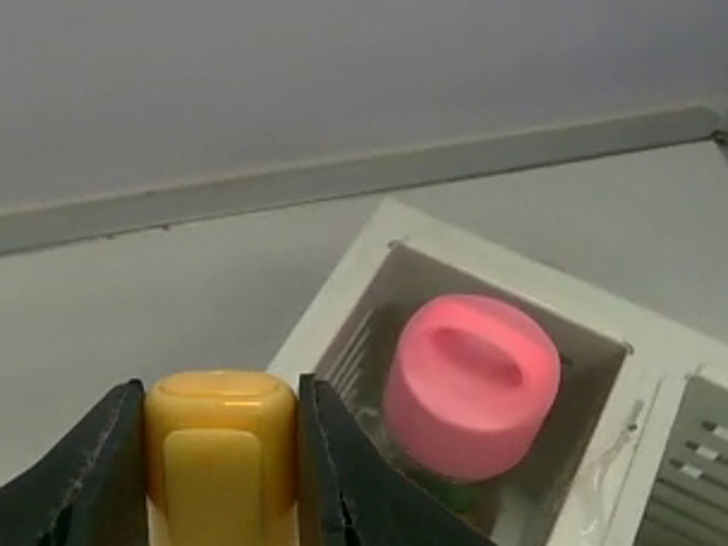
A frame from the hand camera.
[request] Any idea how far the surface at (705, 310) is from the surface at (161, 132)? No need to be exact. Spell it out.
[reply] Ten inches
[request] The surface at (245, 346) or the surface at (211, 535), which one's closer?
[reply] The surface at (211, 535)
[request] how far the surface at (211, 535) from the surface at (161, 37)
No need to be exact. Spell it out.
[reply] Twelve inches
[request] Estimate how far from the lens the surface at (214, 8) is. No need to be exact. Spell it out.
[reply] Sixteen inches
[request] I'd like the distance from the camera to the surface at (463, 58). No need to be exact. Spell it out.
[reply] Nineteen inches
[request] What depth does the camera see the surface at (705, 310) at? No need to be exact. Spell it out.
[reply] Eighteen inches
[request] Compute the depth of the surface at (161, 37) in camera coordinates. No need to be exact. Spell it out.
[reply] Sixteen inches
